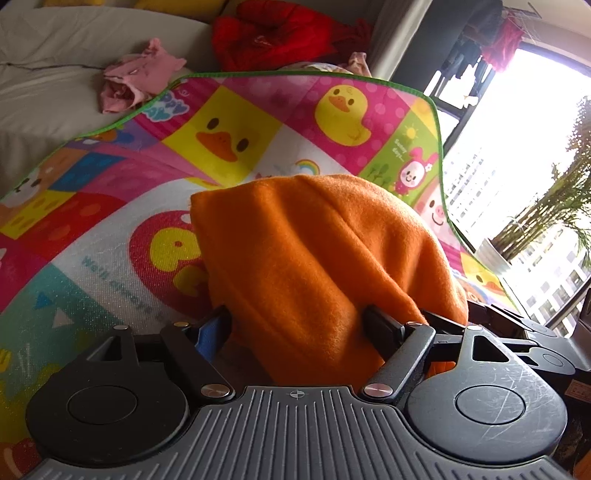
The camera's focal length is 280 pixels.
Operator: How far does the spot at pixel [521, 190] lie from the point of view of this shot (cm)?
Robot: 179.7 cm
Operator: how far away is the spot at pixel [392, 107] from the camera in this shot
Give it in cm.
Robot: 49.2 cm
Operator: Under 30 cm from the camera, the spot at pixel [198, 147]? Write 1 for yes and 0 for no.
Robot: 0
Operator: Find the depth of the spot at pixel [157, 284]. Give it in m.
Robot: 0.181 m
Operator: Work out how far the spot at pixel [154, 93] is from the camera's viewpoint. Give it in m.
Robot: 0.566 m
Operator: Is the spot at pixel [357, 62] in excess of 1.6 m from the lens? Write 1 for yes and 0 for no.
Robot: 0
